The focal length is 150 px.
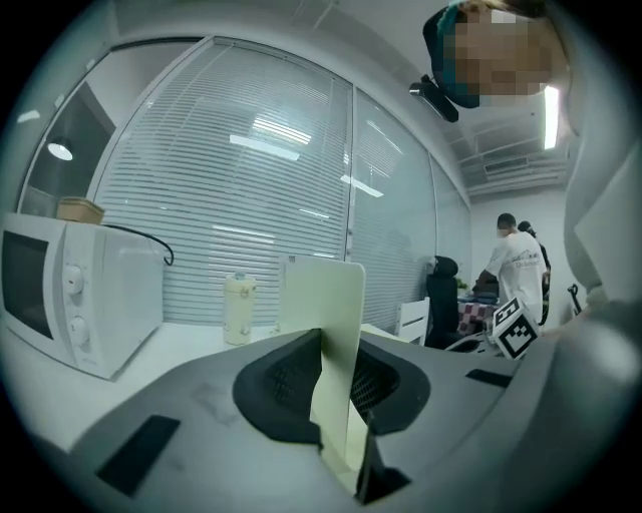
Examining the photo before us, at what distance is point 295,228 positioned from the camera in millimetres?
592

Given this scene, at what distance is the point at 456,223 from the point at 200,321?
8.808 feet

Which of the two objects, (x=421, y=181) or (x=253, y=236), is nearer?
(x=253, y=236)

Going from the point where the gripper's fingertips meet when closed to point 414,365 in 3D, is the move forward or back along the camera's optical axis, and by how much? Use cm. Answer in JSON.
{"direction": "back", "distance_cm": 5.4}

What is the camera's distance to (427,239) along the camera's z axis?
1.150 metres

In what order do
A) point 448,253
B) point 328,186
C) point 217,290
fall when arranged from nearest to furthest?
point 217,290, point 328,186, point 448,253

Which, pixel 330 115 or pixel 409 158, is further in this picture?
pixel 409 158

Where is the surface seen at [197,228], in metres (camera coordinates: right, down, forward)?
(-0.418, -0.088, 0.412)

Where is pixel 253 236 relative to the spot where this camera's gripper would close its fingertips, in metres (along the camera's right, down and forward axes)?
(-0.260, -0.120, 0.401)

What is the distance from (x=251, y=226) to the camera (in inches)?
19.92

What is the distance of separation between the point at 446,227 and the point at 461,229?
840 millimetres

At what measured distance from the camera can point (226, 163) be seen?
451mm

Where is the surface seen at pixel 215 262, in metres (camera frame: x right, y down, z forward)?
(-0.362, 0.022, 0.443)

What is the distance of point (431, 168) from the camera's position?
129.4 cm

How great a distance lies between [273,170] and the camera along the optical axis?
54.3 centimetres

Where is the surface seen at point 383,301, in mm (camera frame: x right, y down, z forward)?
(360, 276, 855)

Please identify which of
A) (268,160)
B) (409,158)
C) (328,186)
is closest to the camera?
(268,160)

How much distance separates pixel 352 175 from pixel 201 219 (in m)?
0.704

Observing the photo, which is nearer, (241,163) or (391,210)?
(241,163)

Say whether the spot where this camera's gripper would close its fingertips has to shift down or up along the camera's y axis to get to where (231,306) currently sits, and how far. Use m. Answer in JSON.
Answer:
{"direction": "down", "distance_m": 0.076}

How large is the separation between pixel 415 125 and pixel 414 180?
2.614 ft

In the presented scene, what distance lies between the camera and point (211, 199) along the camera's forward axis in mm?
432

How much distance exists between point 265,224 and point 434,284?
1265mm

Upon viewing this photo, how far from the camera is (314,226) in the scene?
634 mm

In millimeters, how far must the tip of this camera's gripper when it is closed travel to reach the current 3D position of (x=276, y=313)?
505

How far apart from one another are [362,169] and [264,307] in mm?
840

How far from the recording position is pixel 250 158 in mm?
495
